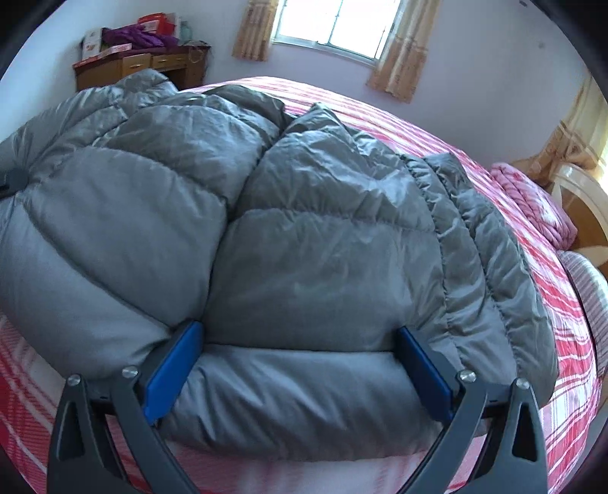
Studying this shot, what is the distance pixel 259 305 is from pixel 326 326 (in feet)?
0.09

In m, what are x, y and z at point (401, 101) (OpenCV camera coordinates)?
(0.938, -1.415, 1.573)

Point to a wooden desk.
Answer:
(151, 64)

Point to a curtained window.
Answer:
(334,22)

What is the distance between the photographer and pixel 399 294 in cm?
10.2

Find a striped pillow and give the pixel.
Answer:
(585, 281)

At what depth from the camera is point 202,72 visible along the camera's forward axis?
1552mm

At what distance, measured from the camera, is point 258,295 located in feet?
0.31

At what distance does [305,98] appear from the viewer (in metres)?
0.63

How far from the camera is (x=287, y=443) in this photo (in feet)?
0.21

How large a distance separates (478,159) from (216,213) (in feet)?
8.73

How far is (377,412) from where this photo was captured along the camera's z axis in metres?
0.07

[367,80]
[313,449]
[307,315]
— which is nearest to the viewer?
[313,449]

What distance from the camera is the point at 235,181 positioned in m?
0.11

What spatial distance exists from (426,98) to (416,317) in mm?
2299

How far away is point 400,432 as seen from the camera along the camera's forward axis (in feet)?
0.22

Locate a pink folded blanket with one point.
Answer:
(532, 201)

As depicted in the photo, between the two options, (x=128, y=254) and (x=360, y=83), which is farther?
(x=360, y=83)

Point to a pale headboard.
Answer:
(581,189)

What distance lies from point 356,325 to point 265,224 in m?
0.06

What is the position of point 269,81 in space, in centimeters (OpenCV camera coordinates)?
(-12.1, -80.5, 82.7)

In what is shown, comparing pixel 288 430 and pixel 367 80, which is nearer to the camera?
pixel 288 430

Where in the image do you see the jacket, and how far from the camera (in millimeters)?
(304,236), 102 millimeters
